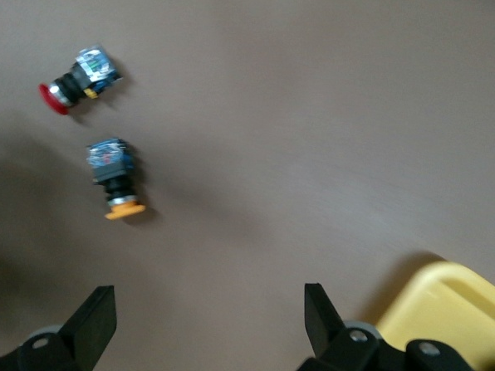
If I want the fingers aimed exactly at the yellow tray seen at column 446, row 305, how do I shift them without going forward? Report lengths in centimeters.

right: 23; down: 10

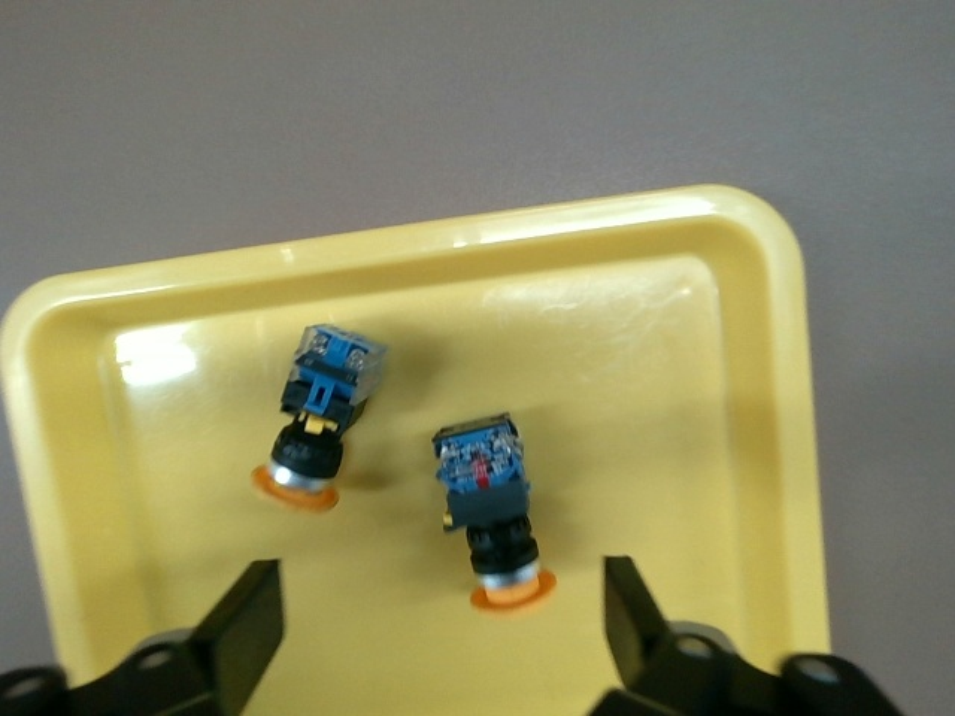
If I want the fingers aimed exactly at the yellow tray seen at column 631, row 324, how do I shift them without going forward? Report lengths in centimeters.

right: 8; up: 6

